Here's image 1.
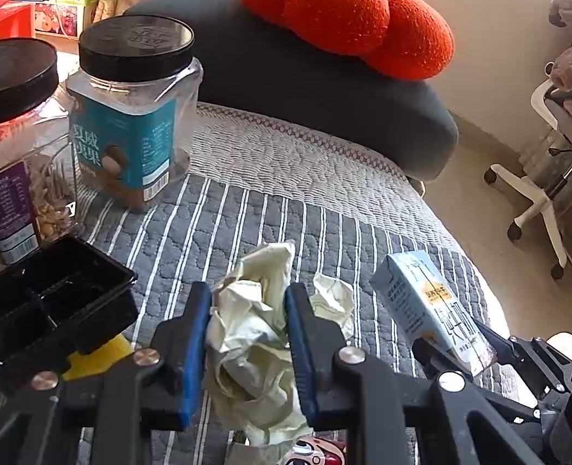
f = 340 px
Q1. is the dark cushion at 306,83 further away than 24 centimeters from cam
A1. Yes.

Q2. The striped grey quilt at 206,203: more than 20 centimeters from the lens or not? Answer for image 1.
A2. Yes.

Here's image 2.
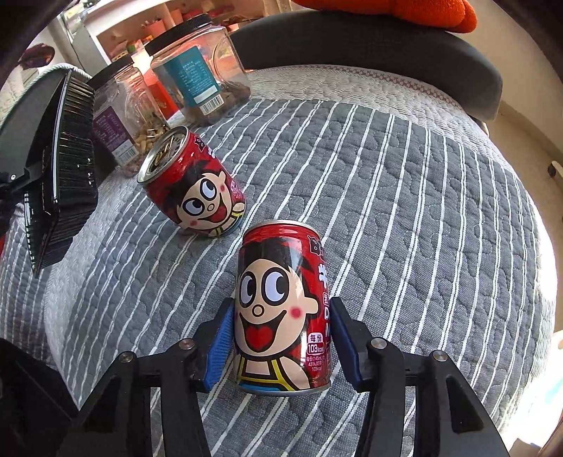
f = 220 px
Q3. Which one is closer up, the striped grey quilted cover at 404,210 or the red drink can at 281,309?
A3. The red drink can.

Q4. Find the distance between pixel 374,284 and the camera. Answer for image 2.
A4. Roughly 13.3 centimeters.

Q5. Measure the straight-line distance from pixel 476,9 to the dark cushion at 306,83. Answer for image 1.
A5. Roughly 126.3 centimeters.

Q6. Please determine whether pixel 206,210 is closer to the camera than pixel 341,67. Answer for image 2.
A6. Yes.

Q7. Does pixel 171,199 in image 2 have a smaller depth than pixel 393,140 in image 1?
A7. Yes.

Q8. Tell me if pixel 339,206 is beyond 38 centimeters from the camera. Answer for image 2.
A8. No.

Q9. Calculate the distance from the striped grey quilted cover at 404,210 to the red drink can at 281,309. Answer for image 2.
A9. Roughly 12.4 centimeters.

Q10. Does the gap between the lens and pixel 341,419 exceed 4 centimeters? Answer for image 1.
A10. Yes.

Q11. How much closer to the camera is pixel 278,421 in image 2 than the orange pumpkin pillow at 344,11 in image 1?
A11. 21.3 centimeters.

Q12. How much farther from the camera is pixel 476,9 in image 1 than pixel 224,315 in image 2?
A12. 94.4 centimeters.

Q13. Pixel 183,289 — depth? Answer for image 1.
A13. Roughly 26.6 centimeters.

